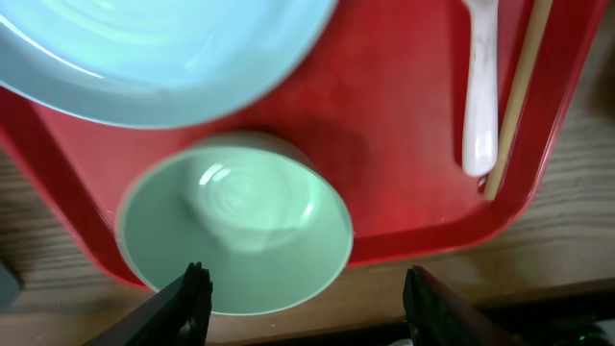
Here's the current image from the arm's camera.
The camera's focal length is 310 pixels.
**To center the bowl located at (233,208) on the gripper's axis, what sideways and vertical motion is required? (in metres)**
0.049 to the left / 0.041 down

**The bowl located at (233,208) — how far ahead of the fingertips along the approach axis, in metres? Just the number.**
0.107

